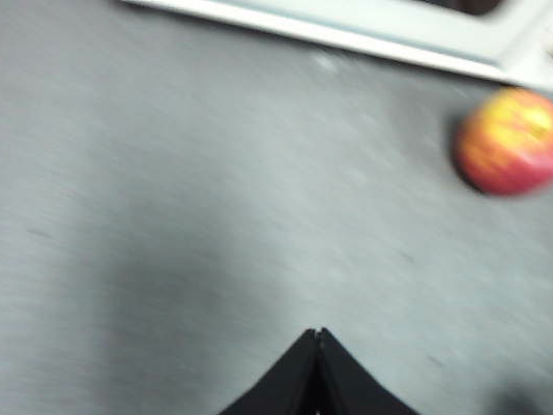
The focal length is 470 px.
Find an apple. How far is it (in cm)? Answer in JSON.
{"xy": [516, 141], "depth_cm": 32.2}
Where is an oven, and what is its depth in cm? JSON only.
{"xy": [412, 36], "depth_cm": 35.0}
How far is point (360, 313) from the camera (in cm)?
28.8
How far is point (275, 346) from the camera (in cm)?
26.2
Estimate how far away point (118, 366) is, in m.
0.231
